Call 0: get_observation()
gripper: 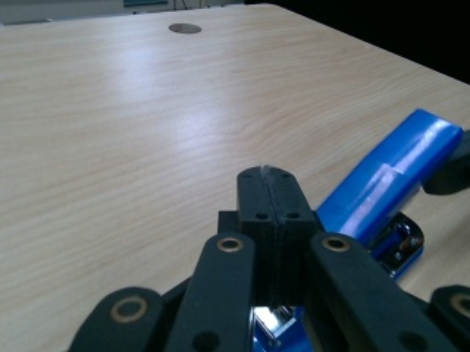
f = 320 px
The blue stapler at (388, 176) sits 13.7 cm from the camera.
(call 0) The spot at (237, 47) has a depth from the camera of 43.9 cm.
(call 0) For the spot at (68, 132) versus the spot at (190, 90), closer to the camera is the spot at (68, 132).
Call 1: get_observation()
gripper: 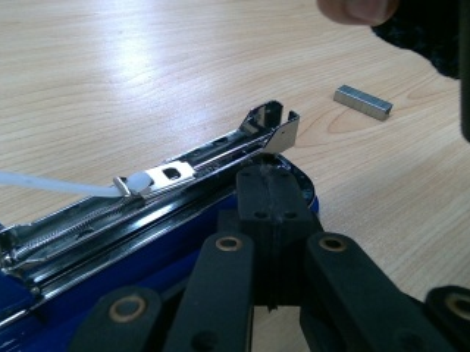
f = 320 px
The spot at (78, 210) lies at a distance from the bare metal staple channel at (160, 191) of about 2.1 cm.
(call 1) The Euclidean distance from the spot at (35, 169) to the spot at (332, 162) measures 14.7 cm.
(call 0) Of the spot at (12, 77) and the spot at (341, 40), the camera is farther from the spot at (341, 40).
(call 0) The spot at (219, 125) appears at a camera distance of 28.8 cm.
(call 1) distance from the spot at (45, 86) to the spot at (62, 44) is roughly 7.4 cm
